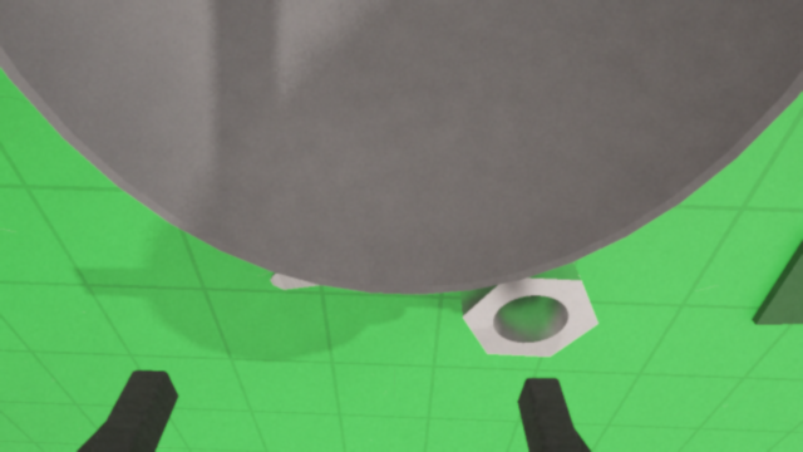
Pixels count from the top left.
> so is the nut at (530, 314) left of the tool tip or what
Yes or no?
no
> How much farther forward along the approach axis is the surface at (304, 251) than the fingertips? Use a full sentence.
Along the gripper's pointing direction, the surface at (304, 251) lies ahead of the fingertips by 17 mm.
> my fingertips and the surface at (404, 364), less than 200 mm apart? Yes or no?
yes
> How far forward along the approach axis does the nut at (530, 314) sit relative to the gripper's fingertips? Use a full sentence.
The approach depth from the fingertips to the nut at (530, 314) is about 33 mm.
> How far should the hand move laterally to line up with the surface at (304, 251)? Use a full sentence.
Lining my fingers up with the surface at (304, 251) takes a sideways move of 11 mm left.
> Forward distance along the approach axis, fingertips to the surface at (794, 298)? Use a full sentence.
For the fingertips to be even with the surface at (794, 298), the arm must advance 34 mm.
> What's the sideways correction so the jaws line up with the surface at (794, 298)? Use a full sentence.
Taken left-right from the claw, the surface at (794, 298) is located 157 mm right.
